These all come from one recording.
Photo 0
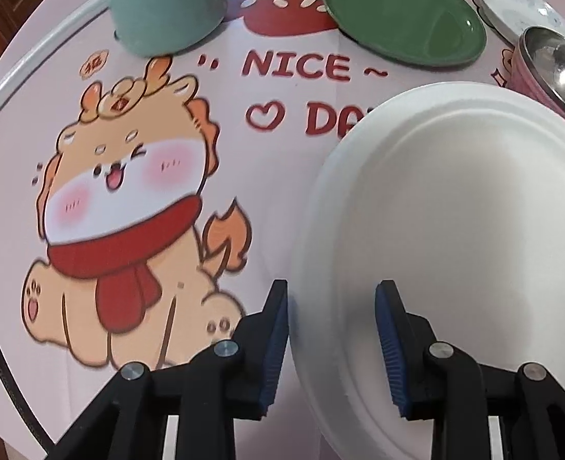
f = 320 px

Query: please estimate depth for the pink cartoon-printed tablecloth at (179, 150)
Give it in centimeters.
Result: 22.8
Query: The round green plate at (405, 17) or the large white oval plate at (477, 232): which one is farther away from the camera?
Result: round green plate
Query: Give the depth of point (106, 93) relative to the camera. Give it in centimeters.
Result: 24.8
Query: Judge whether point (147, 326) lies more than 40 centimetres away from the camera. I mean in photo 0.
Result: No.
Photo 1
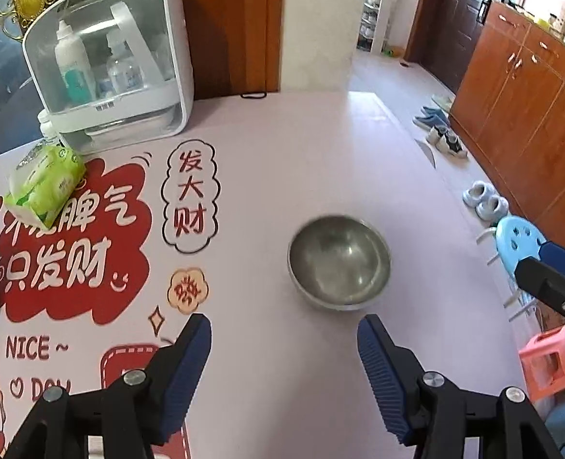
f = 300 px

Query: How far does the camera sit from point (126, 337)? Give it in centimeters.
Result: 28.9
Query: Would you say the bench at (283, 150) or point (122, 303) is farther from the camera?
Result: bench at (283, 150)
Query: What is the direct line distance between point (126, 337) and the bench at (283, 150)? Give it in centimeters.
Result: 35.5
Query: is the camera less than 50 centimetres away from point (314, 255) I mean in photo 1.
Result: Yes.
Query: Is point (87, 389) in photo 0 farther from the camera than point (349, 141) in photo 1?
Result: No.
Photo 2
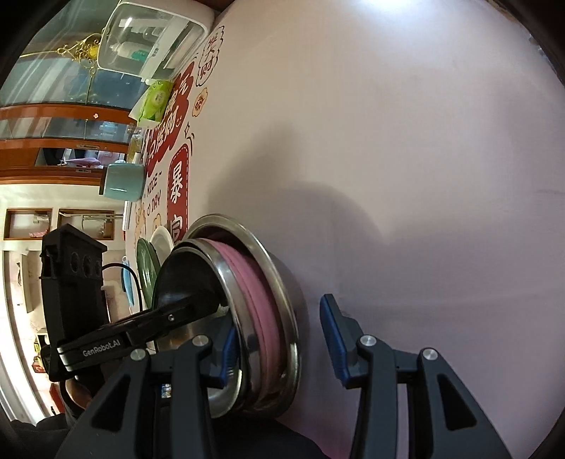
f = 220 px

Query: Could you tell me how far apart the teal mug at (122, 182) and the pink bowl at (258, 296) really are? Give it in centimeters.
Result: 57.7
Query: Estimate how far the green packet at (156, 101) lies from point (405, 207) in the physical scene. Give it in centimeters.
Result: 61.4
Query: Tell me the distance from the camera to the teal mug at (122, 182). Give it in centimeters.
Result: 44.6
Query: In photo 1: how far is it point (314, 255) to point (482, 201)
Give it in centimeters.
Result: 152.0
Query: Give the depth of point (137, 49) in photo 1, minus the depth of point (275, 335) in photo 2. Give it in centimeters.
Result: 23.5
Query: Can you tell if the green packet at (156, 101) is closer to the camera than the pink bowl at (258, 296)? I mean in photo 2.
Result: No.
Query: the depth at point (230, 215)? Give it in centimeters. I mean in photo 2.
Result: 20.5
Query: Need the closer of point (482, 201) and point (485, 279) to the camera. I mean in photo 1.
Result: point (485, 279)
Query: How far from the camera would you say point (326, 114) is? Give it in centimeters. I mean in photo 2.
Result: 13.3
